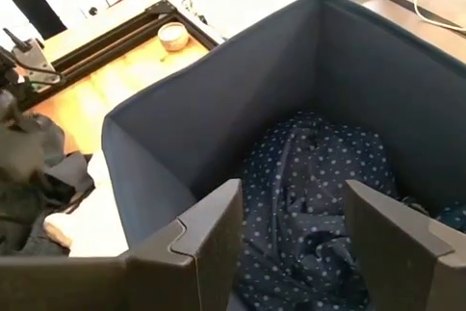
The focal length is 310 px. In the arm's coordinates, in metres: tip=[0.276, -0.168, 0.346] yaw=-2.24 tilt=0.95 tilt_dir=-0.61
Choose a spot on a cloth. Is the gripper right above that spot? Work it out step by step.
Cloth: pixel (297, 275)
Spot straight below the gripper: (295, 287)
Gap right in the picture ≈ 0.001 m
Gap up in the picture ≈ 0.010 m
Picture right, in the arm's axes = (cos(yaw), sin(yaw)) = (cos(-2.24), sin(-2.24)) = (-0.620, -0.784)
Picture up, in the arm's axes = (-sin(yaw), cos(yaw)) = (0.784, -0.620)
Move = gap right × picture right + gap up × picture up = 0.001 × (-0.620, -0.784) + 0.010 × (0.784, -0.620) = (0.007, -0.007) m
Target = tip + move = (0.276, -0.168) + (0.007, -0.007) = (0.283, -0.175) m
Distance to move = √(0.007² + (-0.007)²) = 0.010 m
Lined up (within 0.02 m)? 0.010 < 0.02, so yes
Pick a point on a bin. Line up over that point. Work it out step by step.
Bin: pixel (324, 59)
Spot straight below the gripper: (295, 287)
Gap right in the picture ≈ 0.048 m
Gap up in the picture ≈ 0.243 m
Picture right, in the arm's axes = (cos(yaw), sin(yaw)) = (cos(-2.24), sin(-2.24)) = (-0.620, -0.784)
Picture up, in the arm's axes = (-sin(yaw), cos(yaw)) = (0.784, -0.620)
Move = gap right × picture right + gap up × picture up = 0.048 × (-0.620, -0.784) + 0.243 × (0.784, -0.620) = (0.161, -0.188) m
Target = tip + move = (0.276, -0.168) + (0.161, -0.188) = (0.437, -0.356) m
Distance to move = √(0.161² + (-0.188)²) = 0.248 m
Lined up before the move (within 0.02 m)? 0.248 ≥ 0.02, so no
